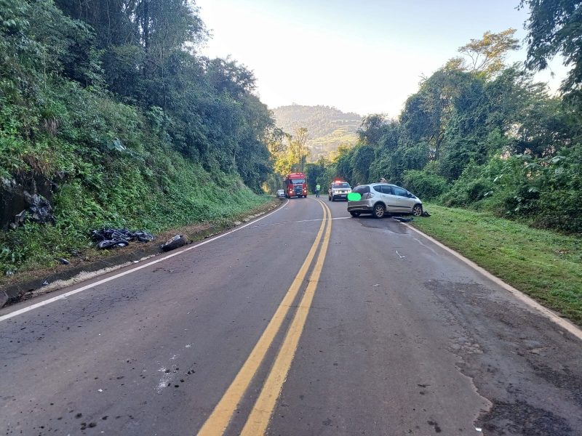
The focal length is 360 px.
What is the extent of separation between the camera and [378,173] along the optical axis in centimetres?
4569

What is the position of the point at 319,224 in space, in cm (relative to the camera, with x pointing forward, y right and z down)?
(1520, 120, 26)

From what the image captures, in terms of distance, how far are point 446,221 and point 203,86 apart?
19.6 m

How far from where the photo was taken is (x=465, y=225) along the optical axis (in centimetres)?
1427

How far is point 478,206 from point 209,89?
20.3 metres

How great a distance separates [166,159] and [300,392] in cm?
1592

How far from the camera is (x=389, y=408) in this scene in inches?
113

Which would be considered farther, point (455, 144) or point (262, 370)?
point (455, 144)

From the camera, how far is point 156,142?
17.8 metres

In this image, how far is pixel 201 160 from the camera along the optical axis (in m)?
24.9

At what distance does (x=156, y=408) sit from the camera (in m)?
2.86

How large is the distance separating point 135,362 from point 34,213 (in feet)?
19.7

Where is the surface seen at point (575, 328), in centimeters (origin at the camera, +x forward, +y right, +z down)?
(452, 353, 137)

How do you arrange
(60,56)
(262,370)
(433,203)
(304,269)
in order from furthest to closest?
1. (433,203)
2. (60,56)
3. (304,269)
4. (262,370)

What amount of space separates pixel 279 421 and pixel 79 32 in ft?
52.0

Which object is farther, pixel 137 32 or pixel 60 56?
pixel 137 32

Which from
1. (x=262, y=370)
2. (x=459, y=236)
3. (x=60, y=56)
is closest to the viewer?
(x=262, y=370)

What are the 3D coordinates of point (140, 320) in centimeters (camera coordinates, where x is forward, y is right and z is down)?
(471, -194, 132)

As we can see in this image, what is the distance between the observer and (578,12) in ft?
40.5

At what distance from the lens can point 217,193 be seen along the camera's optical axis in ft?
74.8

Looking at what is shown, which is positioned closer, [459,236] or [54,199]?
[54,199]

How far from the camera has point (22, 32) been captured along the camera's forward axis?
35.2 ft

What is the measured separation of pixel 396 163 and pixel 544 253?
106ft
